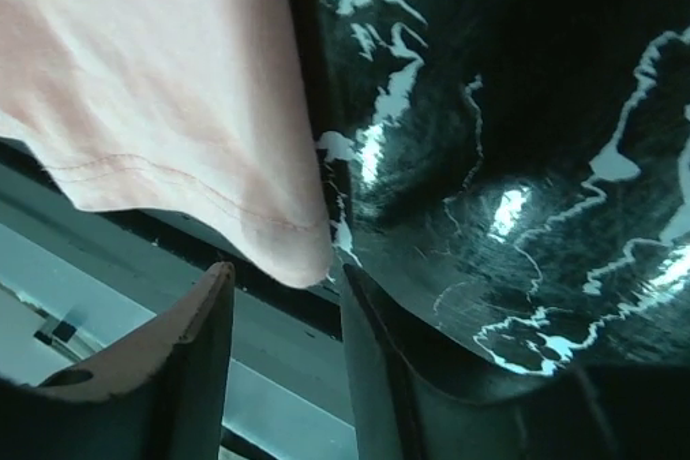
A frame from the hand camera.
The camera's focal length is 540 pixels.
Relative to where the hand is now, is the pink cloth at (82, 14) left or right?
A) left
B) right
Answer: A
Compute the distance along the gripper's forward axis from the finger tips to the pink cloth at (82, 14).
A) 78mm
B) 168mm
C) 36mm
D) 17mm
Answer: C
